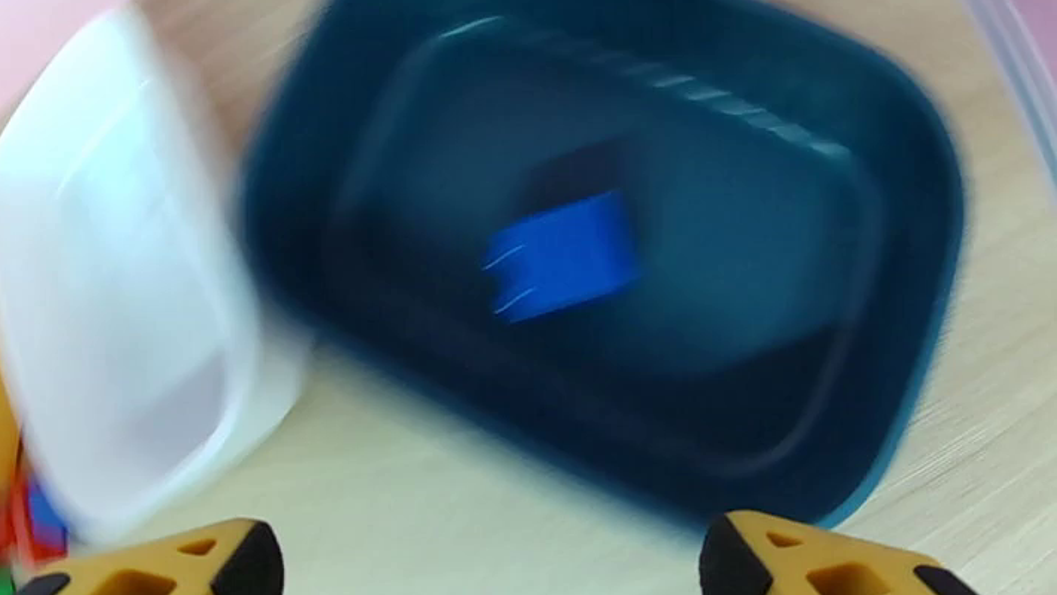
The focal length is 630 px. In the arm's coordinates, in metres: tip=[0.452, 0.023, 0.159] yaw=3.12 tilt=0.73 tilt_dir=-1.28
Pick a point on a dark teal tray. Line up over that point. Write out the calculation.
Dark teal tray: pixel (819, 150)
Going straight down, the gripper lands at: (571, 478)
Error right in the image ≈ 0.099 m
Error up in the image ≈ 0.111 m
Image right, in the arm's axes = (cos(yaw), sin(yaw)) = (cos(3.12), sin(3.12)) = (-1.000, 0.022)
Image up, in the arm's axes = (-sin(yaw), cos(yaw)) = (-0.022, -1.000)
Move = error right · image right + error up · image up = 0.099 · (-1.000, 0.022) + 0.111 · (-0.022, -1.000) = (-0.101, -0.109) m
Goal = tip + move = (0.452, 0.023) + (-0.101, -0.109) = (0.351, -0.086) m
Distance to move = √((-0.101)² + (-0.109)²) = 0.149 m
Already lined up (within 0.02 m)? 0.149 ≥ 0.02, so no
